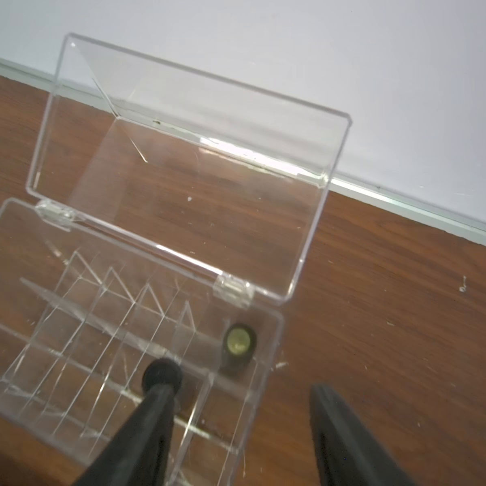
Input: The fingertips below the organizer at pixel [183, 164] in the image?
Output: yes
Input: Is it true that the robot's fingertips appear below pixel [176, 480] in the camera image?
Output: no
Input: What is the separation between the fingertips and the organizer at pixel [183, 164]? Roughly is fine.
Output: 29 cm
